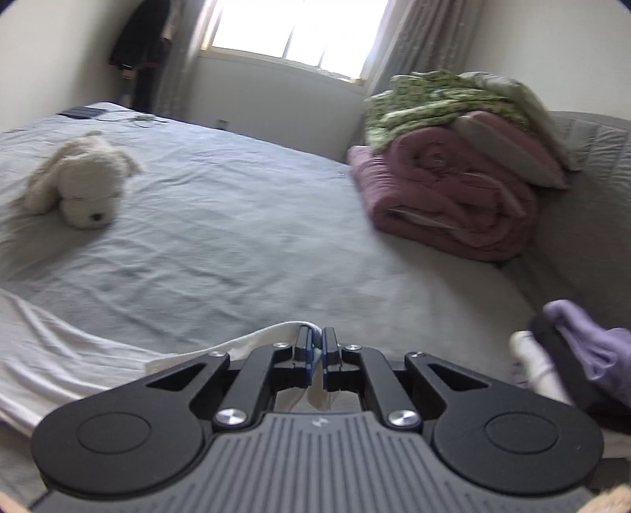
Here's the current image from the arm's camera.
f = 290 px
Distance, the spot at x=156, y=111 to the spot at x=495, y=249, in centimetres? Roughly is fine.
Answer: 245 centimetres
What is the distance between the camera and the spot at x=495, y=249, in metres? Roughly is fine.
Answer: 0.73 metres
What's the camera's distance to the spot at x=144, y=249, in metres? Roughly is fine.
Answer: 0.36 metres
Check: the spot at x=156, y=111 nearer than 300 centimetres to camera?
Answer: yes
